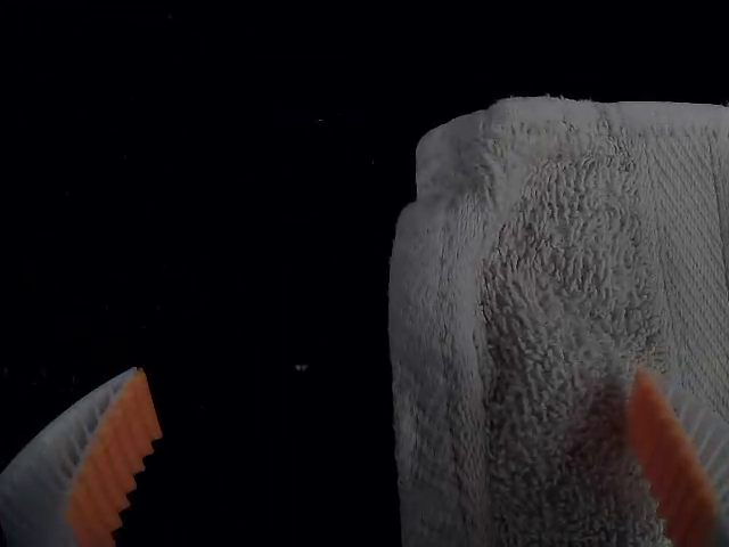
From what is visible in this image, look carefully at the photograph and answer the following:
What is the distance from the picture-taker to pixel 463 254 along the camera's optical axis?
0.114 m

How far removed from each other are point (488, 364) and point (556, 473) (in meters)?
0.026

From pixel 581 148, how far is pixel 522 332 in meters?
0.040

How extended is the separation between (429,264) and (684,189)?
62mm

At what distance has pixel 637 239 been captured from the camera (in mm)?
122

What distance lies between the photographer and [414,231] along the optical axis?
0.379 feet

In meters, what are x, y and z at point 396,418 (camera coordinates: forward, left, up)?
(0.113, 0.000, -0.025)

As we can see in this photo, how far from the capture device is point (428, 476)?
109 mm

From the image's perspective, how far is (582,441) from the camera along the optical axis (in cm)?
11.5

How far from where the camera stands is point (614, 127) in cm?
12.3

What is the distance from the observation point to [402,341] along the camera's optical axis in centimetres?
11.4

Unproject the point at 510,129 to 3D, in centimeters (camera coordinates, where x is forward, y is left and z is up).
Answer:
(11.5, -2.2, 3.0)

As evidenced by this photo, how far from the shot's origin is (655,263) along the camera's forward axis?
123 mm

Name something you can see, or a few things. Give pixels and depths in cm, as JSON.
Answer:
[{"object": "towel", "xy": [570, 308], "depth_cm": 11.8}]

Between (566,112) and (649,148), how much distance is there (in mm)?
23
